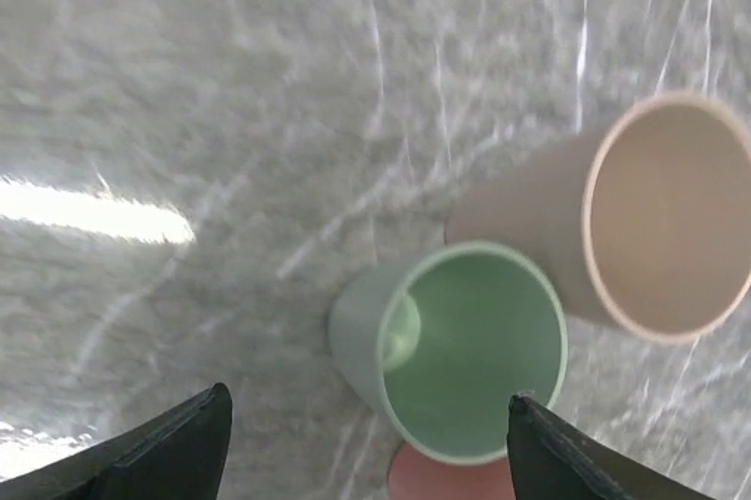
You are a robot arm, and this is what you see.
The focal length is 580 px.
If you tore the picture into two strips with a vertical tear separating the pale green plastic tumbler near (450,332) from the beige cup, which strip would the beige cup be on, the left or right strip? Right.
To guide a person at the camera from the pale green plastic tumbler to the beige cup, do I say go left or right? Right.
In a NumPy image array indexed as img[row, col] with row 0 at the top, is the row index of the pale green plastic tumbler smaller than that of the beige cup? No.
